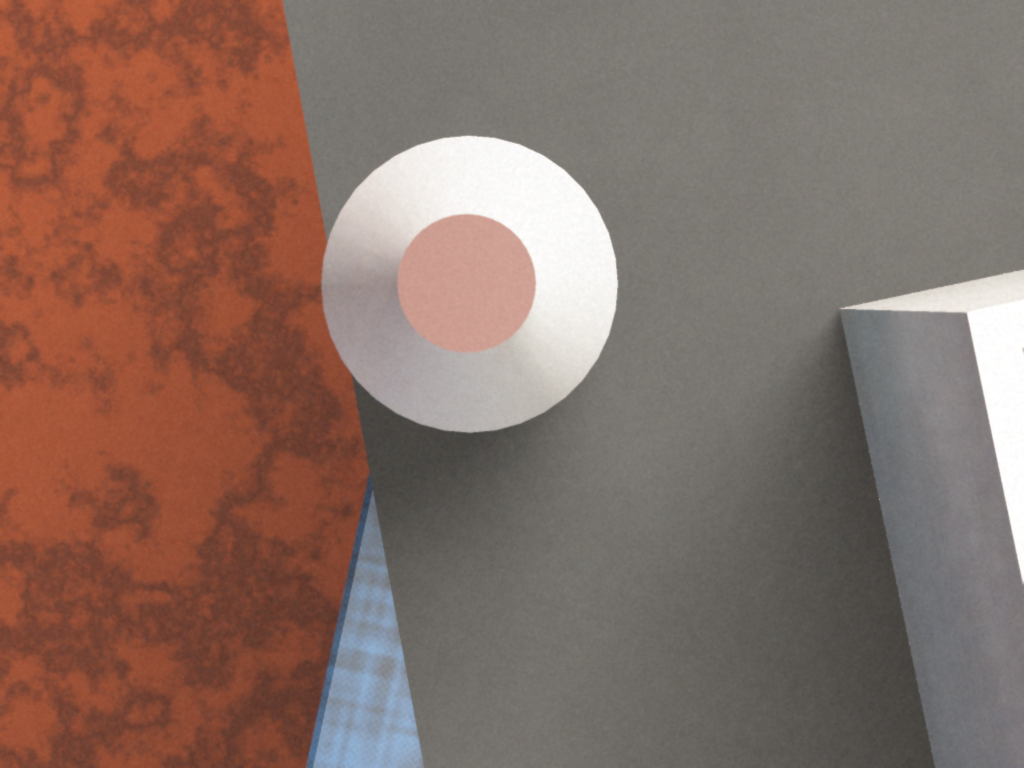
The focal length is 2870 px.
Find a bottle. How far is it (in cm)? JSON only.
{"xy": [469, 284], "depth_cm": 61.8}
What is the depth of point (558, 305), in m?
0.652
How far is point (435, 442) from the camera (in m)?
0.807
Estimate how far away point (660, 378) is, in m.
0.807
